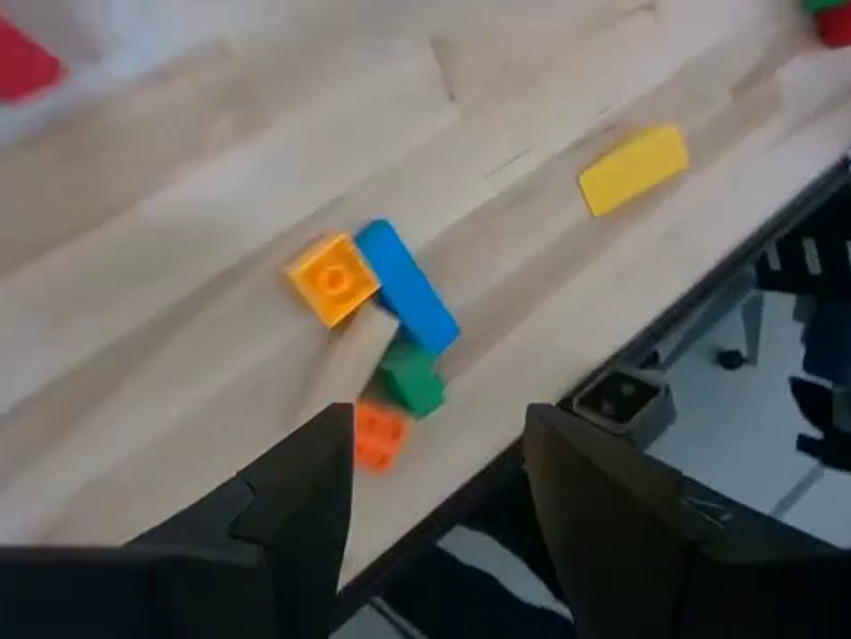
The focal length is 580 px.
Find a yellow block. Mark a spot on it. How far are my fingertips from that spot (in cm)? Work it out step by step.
Where the fingertips would meet: pixel (443, 426), depth: about 11.0 cm
Yellow block: pixel (651, 158), depth: about 34.4 cm
Forward = object depth - fingertip depth = 34.4 - 11.0 = 23.4 cm
Right of the fingertips: about 14.7 cm
Down from the fingertips: about -11.9 cm
Total distance = sqrt(forward^2 + right^2 + down^2) = sqrt(23.4^2 + 14.7^2 + (-11.9)^2) = 30.1 cm
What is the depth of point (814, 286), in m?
0.661
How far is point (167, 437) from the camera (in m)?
0.272
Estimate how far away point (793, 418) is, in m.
1.949
